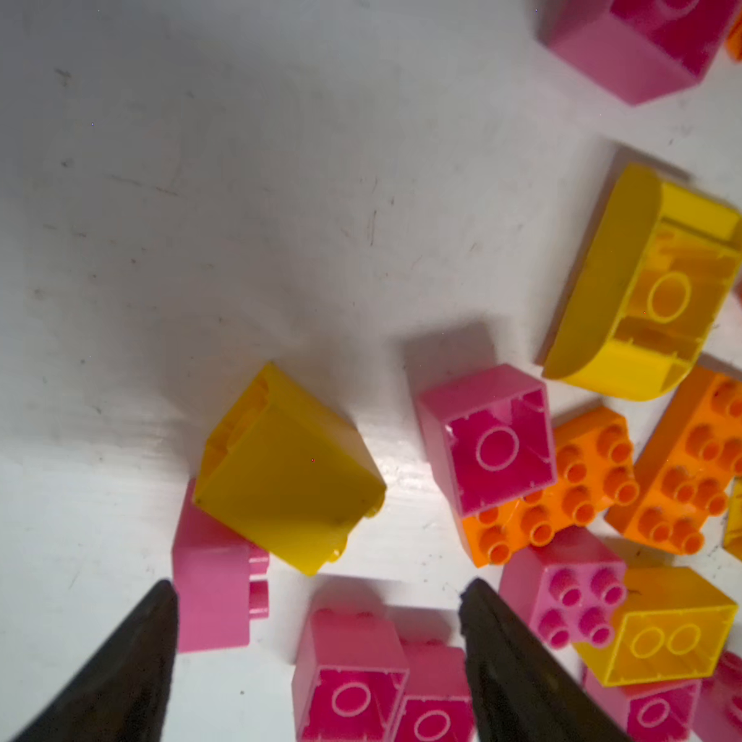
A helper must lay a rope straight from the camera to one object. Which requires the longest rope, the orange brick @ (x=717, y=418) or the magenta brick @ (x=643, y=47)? the orange brick
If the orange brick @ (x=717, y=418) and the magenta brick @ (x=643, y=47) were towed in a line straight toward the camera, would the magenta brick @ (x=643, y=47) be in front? yes
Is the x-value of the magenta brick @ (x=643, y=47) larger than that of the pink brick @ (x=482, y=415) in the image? yes
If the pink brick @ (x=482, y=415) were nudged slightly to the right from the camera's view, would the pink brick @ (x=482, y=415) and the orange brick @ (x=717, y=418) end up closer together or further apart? closer together
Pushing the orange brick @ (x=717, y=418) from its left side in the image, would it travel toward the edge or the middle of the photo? the edge
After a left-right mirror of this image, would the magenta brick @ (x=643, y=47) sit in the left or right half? left
